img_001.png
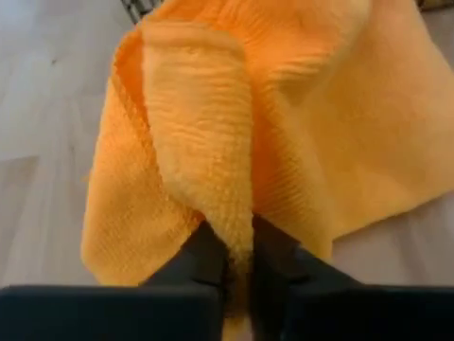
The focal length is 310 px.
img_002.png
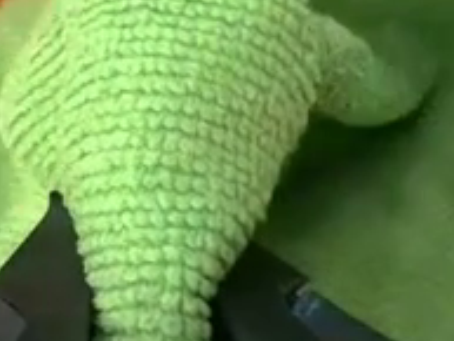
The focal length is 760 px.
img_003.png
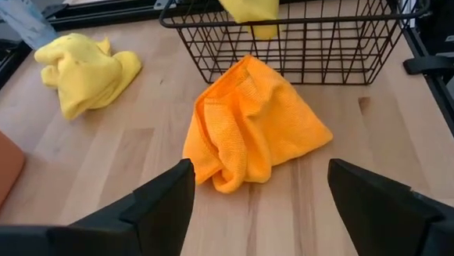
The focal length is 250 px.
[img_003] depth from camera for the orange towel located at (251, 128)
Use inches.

10.0 in

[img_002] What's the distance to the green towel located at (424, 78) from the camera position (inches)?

5.0 in

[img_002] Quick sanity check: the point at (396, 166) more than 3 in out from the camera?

yep

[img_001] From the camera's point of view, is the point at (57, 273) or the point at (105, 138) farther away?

the point at (57, 273)

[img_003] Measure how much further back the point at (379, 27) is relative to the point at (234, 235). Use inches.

5.7 in

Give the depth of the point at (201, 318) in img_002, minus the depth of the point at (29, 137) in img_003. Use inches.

-13.2 in

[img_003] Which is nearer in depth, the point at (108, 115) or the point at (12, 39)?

the point at (108, 115)

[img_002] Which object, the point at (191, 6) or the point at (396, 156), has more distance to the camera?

the point at (396, 156)

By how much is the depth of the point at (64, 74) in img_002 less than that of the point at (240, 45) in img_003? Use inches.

14.3 in

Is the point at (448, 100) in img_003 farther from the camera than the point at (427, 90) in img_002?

yep

